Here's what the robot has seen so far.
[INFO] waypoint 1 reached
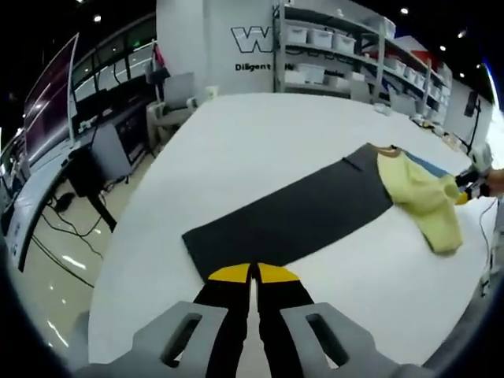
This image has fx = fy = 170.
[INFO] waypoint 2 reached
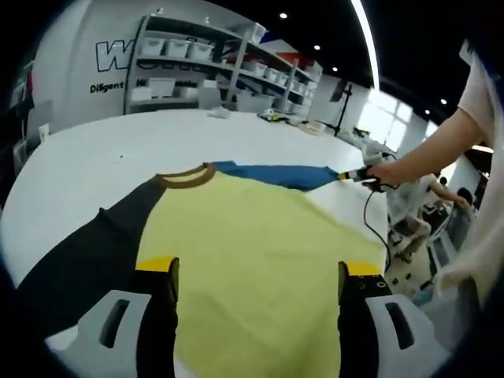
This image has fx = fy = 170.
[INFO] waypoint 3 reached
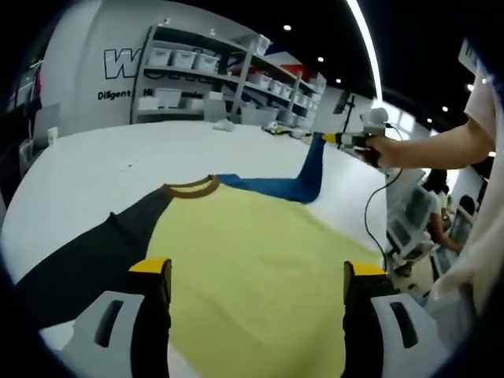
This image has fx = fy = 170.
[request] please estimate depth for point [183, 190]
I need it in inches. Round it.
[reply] 13 inches.
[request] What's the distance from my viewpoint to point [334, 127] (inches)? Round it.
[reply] 177 inches.
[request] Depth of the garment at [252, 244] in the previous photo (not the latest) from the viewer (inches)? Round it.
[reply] 9 inches.
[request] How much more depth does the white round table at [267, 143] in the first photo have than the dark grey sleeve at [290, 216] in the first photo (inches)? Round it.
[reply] 6 inches.
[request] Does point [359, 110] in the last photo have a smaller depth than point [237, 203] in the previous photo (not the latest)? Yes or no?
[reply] No.
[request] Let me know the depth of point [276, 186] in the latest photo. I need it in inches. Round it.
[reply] 18 inches.
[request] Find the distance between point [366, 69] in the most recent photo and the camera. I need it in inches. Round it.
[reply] 114 inches.
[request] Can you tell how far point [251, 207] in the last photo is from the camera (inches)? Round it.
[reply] 13 inches.
